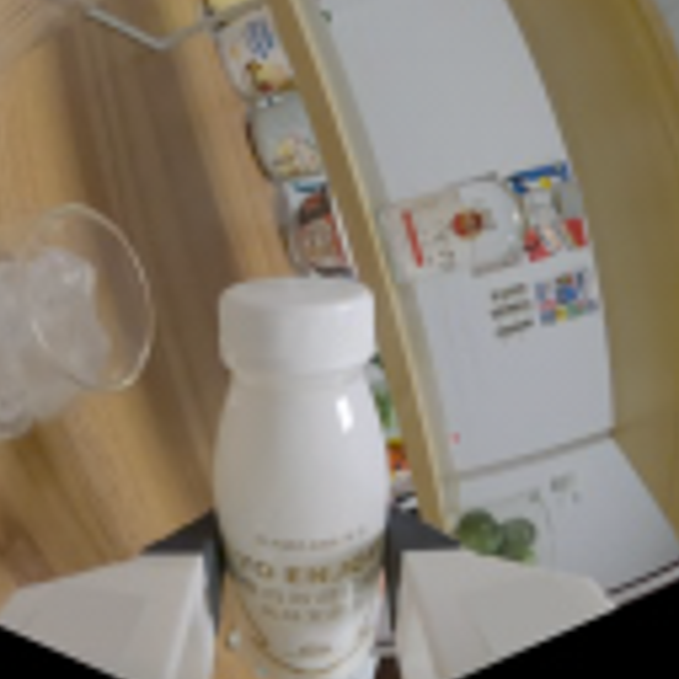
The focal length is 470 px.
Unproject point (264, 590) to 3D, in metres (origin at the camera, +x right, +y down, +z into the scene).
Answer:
(-0.017, 0.066, 0.108)

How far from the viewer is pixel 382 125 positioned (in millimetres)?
1858

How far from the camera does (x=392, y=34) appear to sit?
173.0 cm

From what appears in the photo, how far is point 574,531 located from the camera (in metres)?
2.234

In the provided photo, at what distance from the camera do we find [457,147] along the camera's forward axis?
1833 mm

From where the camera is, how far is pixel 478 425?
2.149 meters

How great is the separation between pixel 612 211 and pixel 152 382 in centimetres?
33.1

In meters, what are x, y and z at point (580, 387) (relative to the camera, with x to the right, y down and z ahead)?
(1.155, 0.256, 2.024)

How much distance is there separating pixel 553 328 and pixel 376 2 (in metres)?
1.676

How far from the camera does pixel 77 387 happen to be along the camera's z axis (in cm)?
12.4

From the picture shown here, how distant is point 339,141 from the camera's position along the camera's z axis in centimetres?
17.5

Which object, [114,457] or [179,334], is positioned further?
[179,334]

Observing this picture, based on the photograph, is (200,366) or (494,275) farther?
(494,275)

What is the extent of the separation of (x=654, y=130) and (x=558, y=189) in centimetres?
7.2

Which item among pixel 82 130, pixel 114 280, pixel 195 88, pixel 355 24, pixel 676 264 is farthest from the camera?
pixel 355 24

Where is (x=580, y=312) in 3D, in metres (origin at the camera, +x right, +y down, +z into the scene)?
(1.104, -0.093, 1.935)

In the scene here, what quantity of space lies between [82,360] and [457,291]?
1963mm

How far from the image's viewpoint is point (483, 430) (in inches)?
84.77

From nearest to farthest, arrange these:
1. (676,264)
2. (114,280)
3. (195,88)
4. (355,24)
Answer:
(114,280) < (676,264) < (195,88) < (355,24)

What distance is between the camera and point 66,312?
14.3 centimetres

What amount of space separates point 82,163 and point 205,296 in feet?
0.504

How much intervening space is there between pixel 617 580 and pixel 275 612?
324.8 centimetres

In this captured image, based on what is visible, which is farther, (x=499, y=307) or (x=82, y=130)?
(x=499, y=307)
